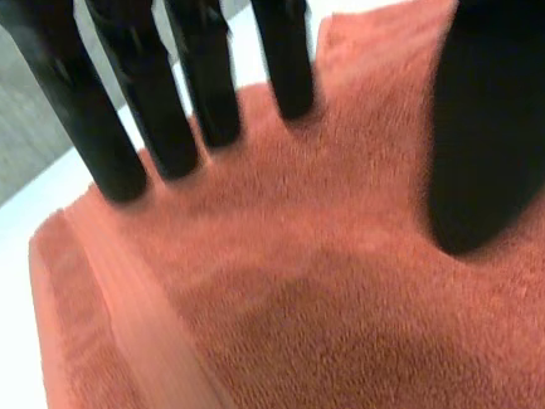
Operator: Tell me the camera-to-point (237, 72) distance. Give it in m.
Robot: around 0.540 m
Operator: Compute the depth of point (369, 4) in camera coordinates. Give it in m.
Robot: around 0.495 m
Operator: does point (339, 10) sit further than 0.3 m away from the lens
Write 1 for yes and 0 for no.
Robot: 1
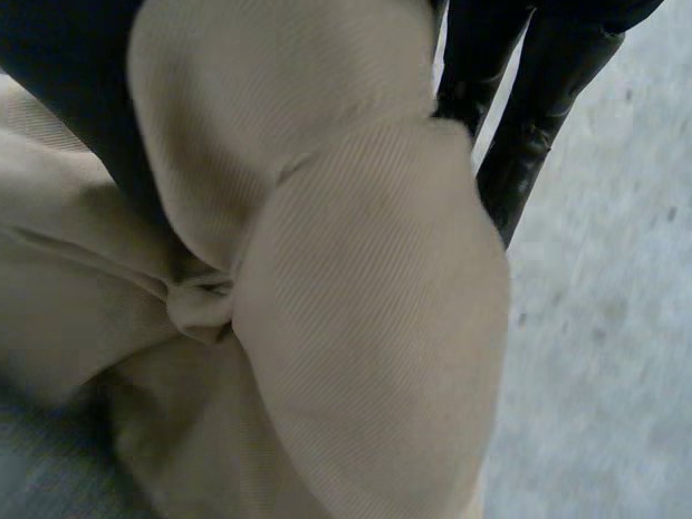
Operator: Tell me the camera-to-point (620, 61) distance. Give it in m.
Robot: around 0.473 m
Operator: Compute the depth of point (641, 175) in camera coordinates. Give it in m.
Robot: around 0.455 m
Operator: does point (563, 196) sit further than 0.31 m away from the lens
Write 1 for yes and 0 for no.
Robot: 1
